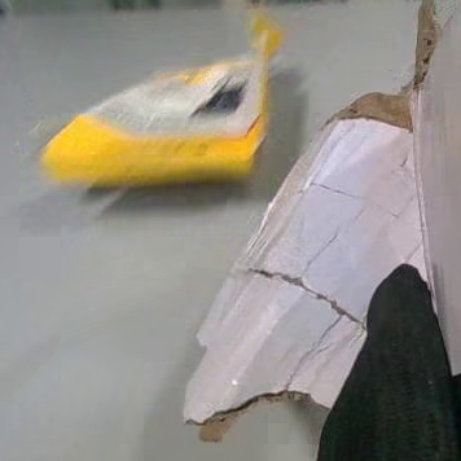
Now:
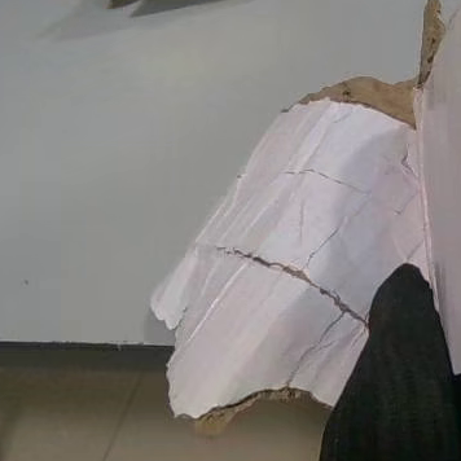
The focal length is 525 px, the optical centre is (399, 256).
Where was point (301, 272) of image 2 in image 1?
moved
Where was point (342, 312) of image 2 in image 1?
moved
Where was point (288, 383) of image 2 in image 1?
moved
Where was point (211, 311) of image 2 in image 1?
moved
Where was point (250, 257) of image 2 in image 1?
moved
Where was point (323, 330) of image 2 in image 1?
moved
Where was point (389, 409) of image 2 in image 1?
on the gripper
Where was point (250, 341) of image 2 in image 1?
moved
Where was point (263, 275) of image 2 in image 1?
moved
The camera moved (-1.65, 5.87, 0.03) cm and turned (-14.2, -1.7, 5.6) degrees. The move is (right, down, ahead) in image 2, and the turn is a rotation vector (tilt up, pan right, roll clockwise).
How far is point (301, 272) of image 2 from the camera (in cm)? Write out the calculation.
Match in image 1: it moved, so can't triangulate
Estimated depth ≈ 11.5 cm
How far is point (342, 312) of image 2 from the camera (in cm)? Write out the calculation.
Match in image 1: it moved, so can't triangulate
Estimated depth ≈ 11.2 cm
